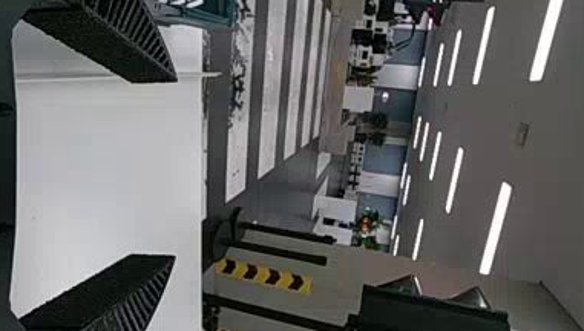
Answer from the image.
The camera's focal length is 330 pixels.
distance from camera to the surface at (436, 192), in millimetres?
Roughly 7610 millimetres.
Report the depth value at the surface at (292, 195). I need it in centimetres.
The camera is 507.2 centimetres from the surface at (292, 195).
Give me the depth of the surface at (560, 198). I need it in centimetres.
That's 276.1 centimetres.
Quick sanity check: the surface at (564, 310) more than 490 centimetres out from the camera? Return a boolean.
False
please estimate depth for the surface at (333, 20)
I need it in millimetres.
6200 millimetres from the camera.
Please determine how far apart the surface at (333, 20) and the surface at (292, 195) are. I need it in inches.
I get 135.6 inches.
